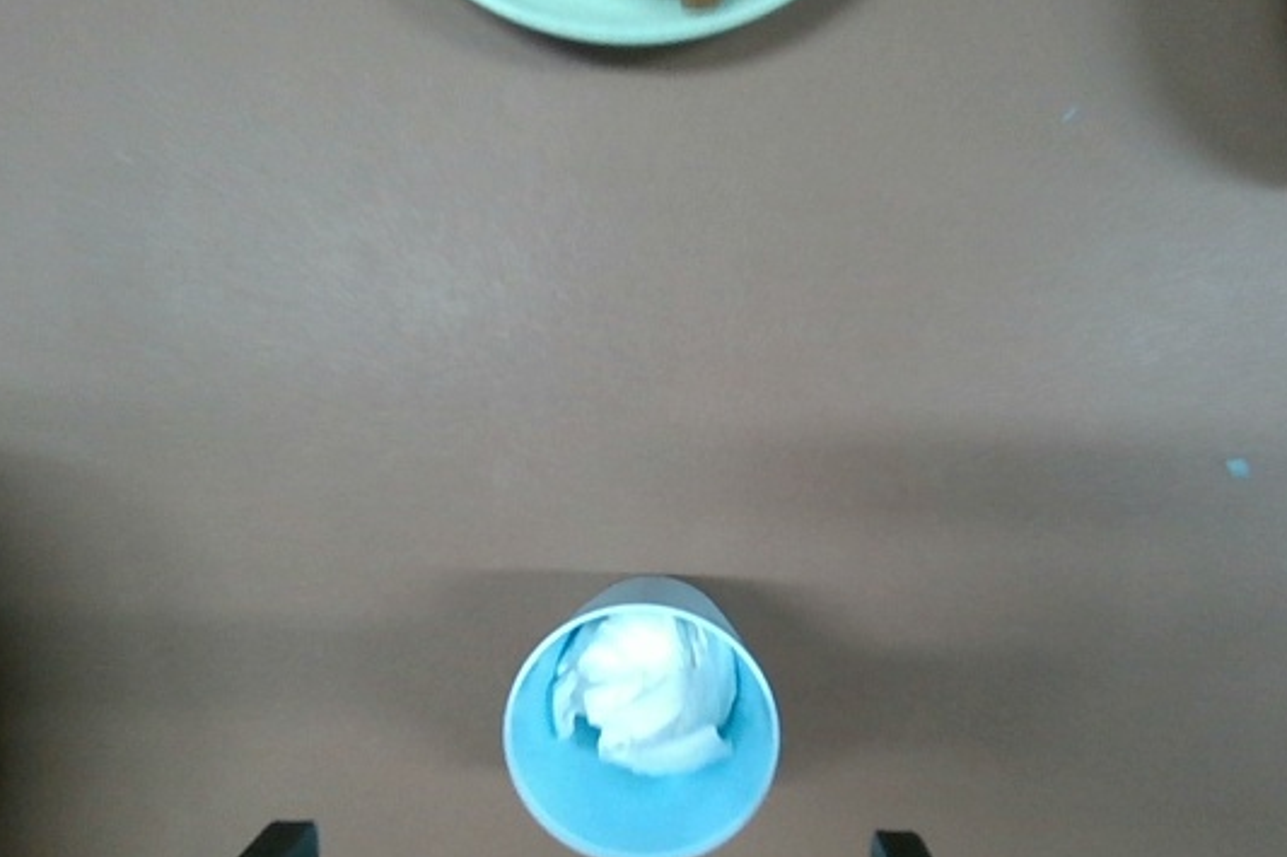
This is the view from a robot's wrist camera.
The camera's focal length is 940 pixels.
Operator: I need the width of the cup.
[A] 15.5cm
[B] 8.6cm
Robot: B
